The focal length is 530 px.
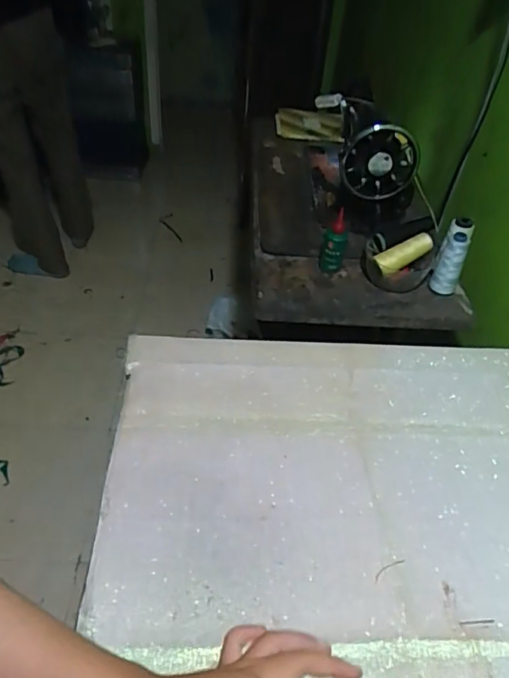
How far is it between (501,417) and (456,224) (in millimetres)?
338

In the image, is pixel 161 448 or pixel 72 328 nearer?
pixel 161 448

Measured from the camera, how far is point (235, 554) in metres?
0.575

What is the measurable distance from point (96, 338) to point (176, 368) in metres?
1.180

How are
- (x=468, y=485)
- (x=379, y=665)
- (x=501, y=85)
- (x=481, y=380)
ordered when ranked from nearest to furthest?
(x=379, y=665) → (x=468, y=485) → (x=481, y=380) → (x=501, y=85)

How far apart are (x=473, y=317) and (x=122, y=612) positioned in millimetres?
697

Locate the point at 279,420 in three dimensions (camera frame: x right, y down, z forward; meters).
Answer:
(0.034, 0.111, 0.716)

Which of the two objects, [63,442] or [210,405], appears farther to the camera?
[63,442]

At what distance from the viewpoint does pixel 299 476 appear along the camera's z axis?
652 mm

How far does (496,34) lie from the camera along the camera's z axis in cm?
88.9

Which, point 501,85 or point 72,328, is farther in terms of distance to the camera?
point 72,328

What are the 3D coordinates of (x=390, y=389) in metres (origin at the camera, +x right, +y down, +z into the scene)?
(0.198, 0.074, 0.767)

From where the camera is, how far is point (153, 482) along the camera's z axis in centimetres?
63.2

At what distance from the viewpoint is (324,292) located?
94.7 centimetres

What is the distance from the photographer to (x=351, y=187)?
959 mm

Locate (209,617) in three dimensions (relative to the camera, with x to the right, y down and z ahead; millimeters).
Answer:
(-45, 278, 527)

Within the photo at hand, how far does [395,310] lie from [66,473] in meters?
1.020

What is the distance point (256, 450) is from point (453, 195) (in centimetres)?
67.5

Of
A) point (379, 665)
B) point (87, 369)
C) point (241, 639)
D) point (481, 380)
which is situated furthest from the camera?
point (87, 369)

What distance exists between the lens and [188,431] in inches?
27.08

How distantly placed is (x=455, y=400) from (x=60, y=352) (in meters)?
1.415

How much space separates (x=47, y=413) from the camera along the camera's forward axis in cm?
160.6

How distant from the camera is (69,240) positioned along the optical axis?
2.209m
